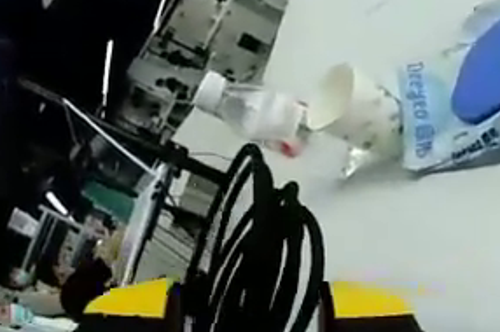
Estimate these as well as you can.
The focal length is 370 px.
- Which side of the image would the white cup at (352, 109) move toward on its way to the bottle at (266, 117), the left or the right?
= left
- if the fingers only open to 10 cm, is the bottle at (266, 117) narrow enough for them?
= yes
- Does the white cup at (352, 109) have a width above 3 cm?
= yes
